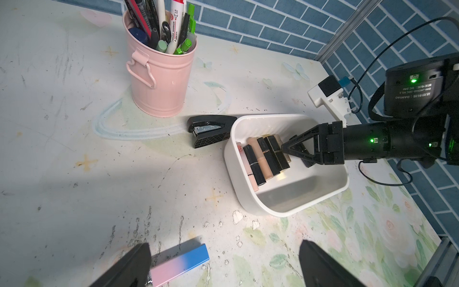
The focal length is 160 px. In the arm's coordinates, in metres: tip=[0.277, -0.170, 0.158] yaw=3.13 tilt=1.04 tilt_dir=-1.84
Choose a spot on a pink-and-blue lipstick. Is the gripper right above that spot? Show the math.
Pink-and-blue lipstick: at (181, 261)
Where the gripper would land: (180, 249)
Error right in the image ≈ 0.000 m
Error up in the image ≈ -0.012 m
Image right, in the arm's axes = (cos(yaw), sin(yaw)) = (cos(3.13), sin(3.13)) = (-1.000, 0.012)
Image up, in the arm's axes = (-sin(yaw), cos(yaw)) = (-0.012, -1.000)
Move = error right · image right + error up · image up = 0.000 · (-1.000, 0.012) + (-0.012) · (-0.012, -1.000) = (0.000, 0.012) m
Goal = tip + move = (0.277, -0.170) + (0.000, 0.012) = (0.277, -0.158) m
Length of the move = √(0.000² + 0.012²) = 0.012 m
Lined up (within 0.02 m)? 0.012 < 0.02, so yes
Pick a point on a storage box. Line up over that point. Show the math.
Storage box: at (285, 201)
Where the gripper would land: (180, 249)
Error right in the image ≈ 0.190 m
Error up in the image ≈ 0.075 m
Image right, in the arm's axes = (cos(yaw), sin(yaw)) = (cos(3.13), sin(3.13)) = (-1.000, 0.012)
Image up, in the arm's axes = (-sin(yaw), cos(yaw)) = (-0.012, -1.000)
Move = error right · image right + error up · image up = 0.190 · (-1.000, 0.012) + 0.075 · (-0.012, -1.000) = (-0.191, -0.073) m
Goal = tip + move = (0.277, -0.170) + (-0.191, -0.073) = (0.086, -0.243) m
Length of the move = √((-0.191)² + (-0.073)²) = 0.204 m
Lined up already (within 0.02 m)? 0.204 ≥ 0.02, so no
